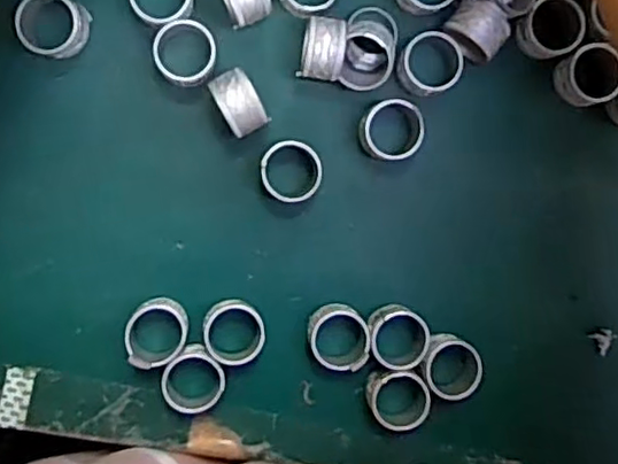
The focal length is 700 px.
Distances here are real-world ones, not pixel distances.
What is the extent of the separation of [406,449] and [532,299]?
96mm

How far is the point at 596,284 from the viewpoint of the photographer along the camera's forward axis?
35.1 centimetres

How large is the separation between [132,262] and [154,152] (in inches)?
2.05

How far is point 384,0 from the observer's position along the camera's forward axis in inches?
12.77

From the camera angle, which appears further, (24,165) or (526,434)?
(526,434)

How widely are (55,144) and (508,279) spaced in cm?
22.6

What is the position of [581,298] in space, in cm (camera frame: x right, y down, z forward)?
(13.3, 3.2, 35.2)

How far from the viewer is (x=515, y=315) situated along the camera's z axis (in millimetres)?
353

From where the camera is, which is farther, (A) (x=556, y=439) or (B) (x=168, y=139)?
(A) (x=556, y=439)

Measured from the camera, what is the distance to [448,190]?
13.49 inches

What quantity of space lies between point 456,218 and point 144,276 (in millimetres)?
152

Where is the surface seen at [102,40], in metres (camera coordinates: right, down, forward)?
(-0.094, -0.088, 0.315)

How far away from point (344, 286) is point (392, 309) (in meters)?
0.025

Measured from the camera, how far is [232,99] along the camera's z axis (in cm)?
29.8

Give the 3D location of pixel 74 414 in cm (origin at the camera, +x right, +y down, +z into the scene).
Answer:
(-10.9, 8.4, 33.0)

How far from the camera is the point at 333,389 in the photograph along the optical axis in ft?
1.122

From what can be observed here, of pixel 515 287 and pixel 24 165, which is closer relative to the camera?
pixel 24 165

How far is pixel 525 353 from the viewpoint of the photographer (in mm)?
353

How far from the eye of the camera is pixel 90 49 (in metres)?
0.315

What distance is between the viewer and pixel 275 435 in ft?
1.124

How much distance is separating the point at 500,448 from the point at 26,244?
245 mm
